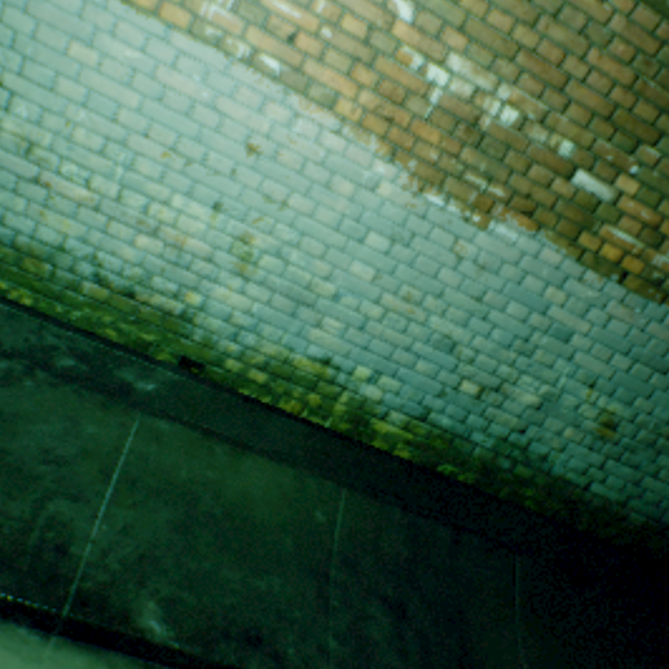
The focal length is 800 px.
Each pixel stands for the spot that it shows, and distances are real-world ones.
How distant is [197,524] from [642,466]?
9.50ft

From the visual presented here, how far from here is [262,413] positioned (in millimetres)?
4700

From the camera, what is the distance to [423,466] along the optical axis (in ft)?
16.5

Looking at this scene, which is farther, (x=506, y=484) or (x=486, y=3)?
(x=506, y=484)

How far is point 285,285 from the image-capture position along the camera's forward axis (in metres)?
4.54

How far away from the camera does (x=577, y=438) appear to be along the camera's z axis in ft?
16.5

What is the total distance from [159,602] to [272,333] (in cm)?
159

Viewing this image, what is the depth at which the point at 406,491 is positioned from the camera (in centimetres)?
496

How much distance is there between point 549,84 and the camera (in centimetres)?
416

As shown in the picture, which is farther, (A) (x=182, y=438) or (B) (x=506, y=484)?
(B) (x=506, y=484)

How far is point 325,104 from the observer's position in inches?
165

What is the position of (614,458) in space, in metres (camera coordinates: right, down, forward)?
(1.86, 0.82, 5.11)

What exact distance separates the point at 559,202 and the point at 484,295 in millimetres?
673

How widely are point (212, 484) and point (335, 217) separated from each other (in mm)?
1605

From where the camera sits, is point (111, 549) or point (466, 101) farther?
point (466, 101)

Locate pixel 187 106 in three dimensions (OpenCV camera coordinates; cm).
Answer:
(-71, -114, 417)

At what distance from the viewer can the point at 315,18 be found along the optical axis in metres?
4.02

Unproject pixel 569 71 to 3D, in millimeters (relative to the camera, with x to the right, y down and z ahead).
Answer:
(1237, -1359, 4126)

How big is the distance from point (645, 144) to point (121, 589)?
350 cm

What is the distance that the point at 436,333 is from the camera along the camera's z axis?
4704mm

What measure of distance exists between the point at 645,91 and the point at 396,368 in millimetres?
2046

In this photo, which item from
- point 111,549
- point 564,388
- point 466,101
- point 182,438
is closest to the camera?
point 111,549

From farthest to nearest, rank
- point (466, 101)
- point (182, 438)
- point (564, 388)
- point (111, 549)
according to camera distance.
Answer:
point (564, 388), point (182, 438), point (466, 101), point (111, 549)
